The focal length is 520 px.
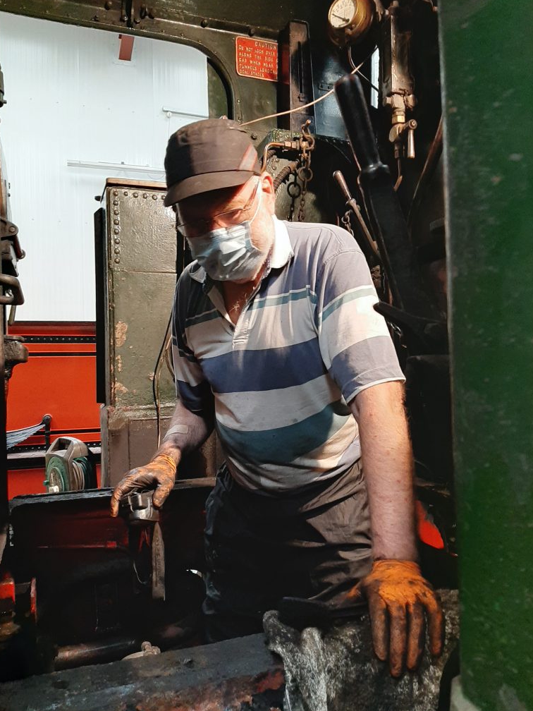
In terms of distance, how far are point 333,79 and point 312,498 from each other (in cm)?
273

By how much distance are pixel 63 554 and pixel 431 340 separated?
2.00 meters

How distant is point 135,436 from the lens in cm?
291

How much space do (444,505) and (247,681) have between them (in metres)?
0.95

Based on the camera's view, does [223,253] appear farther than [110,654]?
No

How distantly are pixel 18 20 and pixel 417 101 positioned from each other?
557 centimetres

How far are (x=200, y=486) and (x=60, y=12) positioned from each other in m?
2.67

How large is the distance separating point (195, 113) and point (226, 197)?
20.8 ft

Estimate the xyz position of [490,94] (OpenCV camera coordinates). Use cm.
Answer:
(22, -25, 51)

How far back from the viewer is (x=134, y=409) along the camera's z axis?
9.68 ft

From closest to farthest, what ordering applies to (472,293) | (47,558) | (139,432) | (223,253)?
(472,293), (223,253), (47,558), (139,432)

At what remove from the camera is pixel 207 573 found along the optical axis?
6.28ft

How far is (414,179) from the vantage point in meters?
2.83

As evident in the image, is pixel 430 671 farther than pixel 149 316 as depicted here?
No

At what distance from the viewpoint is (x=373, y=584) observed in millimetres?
819

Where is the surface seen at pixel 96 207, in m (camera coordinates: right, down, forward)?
(-2.27, -1.97, 6.94)

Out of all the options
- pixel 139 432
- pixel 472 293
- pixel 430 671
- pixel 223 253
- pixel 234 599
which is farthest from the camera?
pixel 139 432

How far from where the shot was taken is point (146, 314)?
3038mm

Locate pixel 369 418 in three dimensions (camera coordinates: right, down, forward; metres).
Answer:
(0.22, 0.13, 1.10)

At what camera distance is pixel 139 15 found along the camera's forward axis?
295 cm

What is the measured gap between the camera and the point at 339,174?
2398 millimetres

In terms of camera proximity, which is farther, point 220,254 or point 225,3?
point 225,3

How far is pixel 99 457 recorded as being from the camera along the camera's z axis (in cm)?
505
